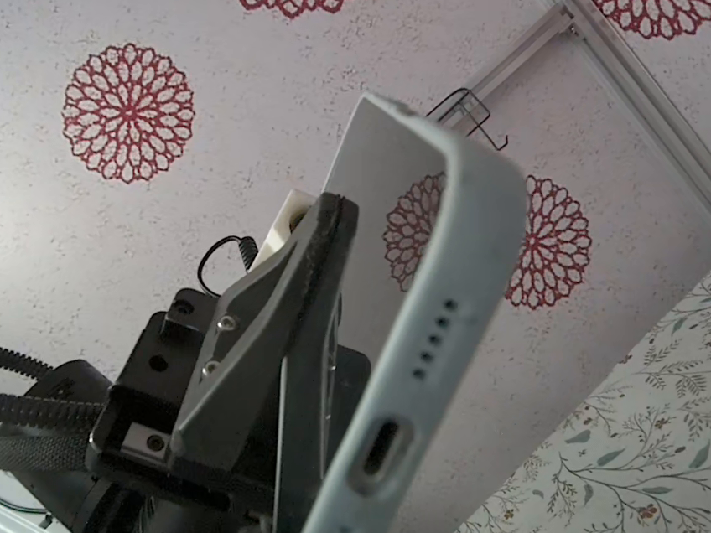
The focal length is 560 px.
The phone case at x=419, y=364 is how far from the camera?
A: 0.6 inches
B: 2.6 inches
C: 1.2 inches
B
how far away is pixel x=586, y=50 from the camera in this shot
A: 15.7 inches
B: 64.6 inches
C: 7.7 inches
D: 31.8 inches
D
Which of pixel x=241, y=425 or pixel x=215, y=184 is the shorter distance from the camera?
A: pixel x=241, y=425
B: pixel x=215, y=184
A
